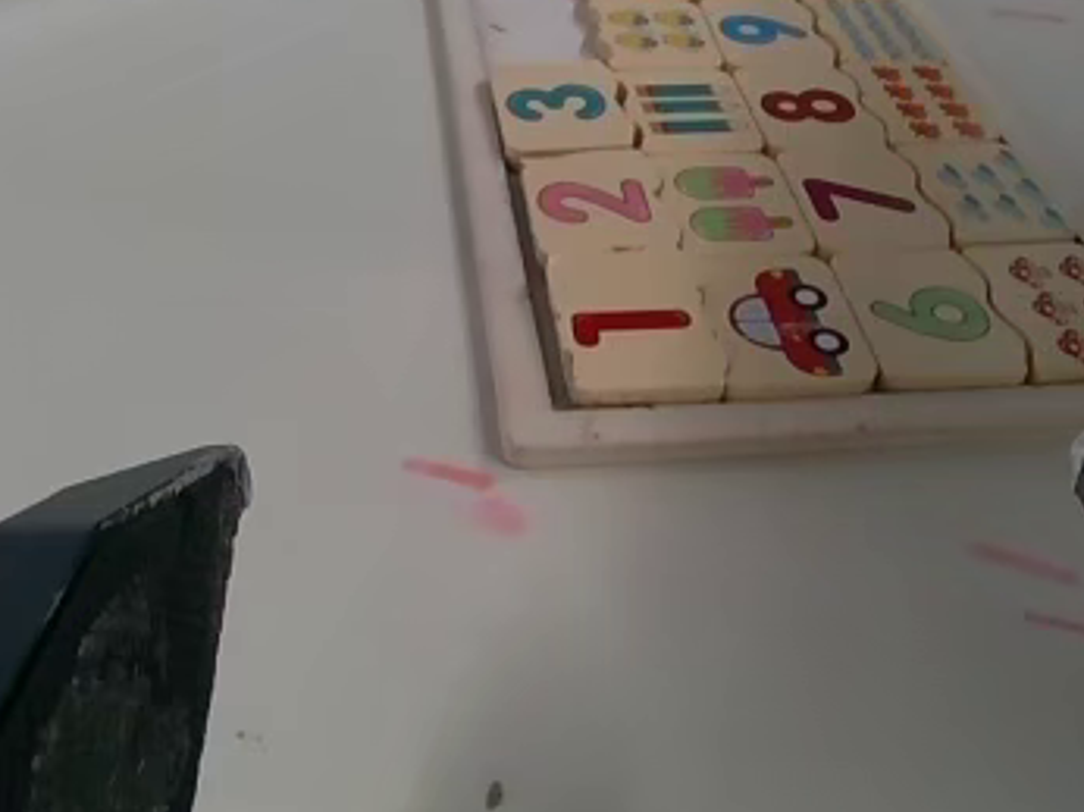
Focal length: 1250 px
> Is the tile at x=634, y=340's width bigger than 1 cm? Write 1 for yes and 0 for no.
1
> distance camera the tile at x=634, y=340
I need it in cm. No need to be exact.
21
